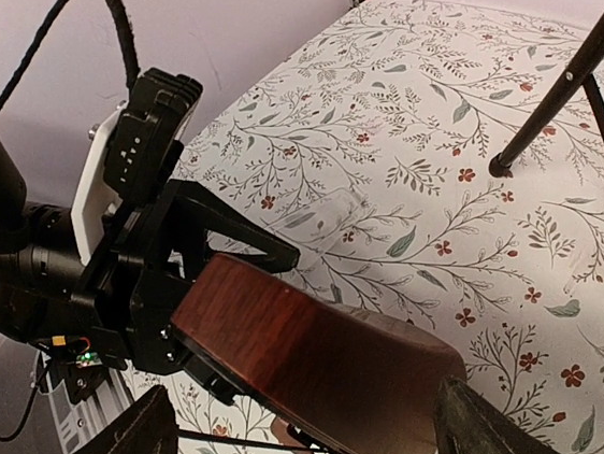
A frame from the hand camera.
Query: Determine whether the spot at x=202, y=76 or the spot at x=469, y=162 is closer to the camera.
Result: The spot at x=469, y=162.
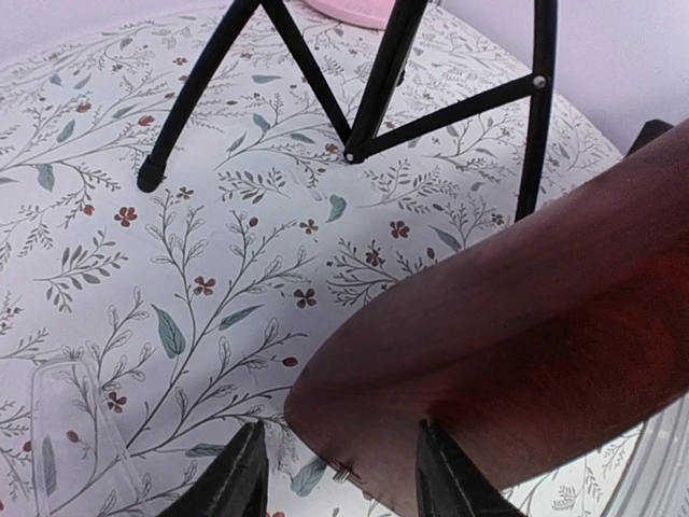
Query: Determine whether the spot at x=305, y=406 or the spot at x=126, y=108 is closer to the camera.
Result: The spot at x=305, y=406.
